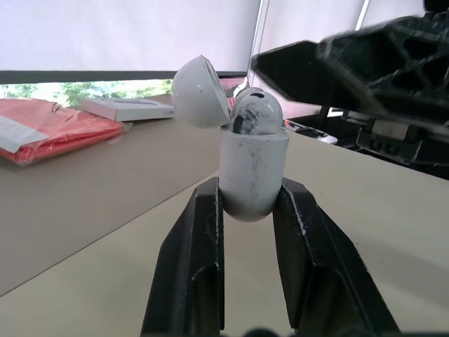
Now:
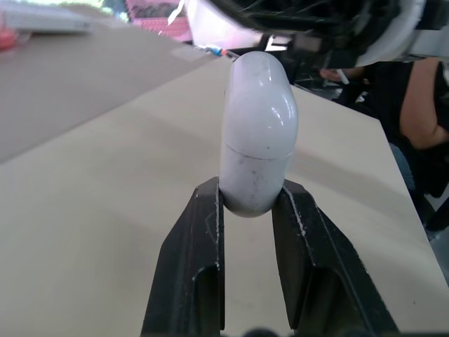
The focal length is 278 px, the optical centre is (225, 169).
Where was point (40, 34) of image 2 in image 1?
[139, 122]
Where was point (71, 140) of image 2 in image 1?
[162, 212]
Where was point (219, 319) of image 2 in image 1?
on the gripper
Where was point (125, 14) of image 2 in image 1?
hidden
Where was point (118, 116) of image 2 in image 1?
hidden
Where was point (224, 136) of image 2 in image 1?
moved
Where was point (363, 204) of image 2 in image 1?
out of view
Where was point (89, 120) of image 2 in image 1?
[176, 193]
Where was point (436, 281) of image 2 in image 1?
out of view
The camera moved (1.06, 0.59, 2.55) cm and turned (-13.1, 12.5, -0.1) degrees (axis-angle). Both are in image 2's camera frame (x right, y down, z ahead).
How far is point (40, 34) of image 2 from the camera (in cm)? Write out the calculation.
In image 1: (139, 122)
Lens distortion: small
Corrected for the turn = (139, 122) rotated by (13.1, -12.5, 0.1) degrees = (57, 43)
Shift in x = 57 - 40 = 17 px
Pixels from centre = 57 - 225 = -168 px
Depth = (focal length × move right - pixels from centre × move ahead) / shift = (278 × 1.06 - (-168) × 2.55) / 17 = (294.68 - (-428.4)) / 17 = 723.08 / 17 = 42.5 cm
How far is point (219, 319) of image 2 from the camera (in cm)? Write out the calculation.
In image 1: it moves with the camera, so can't triangulate
Depth ≈ 6.6 cm
